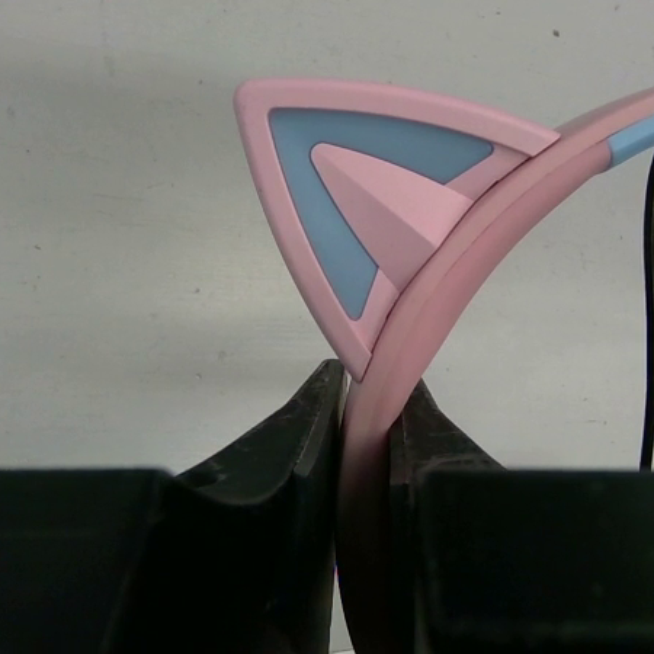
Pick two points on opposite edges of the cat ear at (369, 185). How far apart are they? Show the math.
Physical size ≈ 4.2 cm
Edges: (246, 83), (440, 243)
Size in pixels = √((440 − 246)² + (243 − 83)²) = 251 px
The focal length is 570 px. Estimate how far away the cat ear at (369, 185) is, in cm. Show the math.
Depth = focal length × physical size ÷ size in pixels = 570 × 4.2 ÷ 251 = 9.5 cm
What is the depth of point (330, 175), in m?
0.097
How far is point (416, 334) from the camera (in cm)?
10.1
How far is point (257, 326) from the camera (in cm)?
38.4
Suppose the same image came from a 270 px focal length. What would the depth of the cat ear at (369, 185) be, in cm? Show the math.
Depth = focal length × physical size ÷ size in pixels = 270 × 4.2 ÷ 251 = 4.5 cm
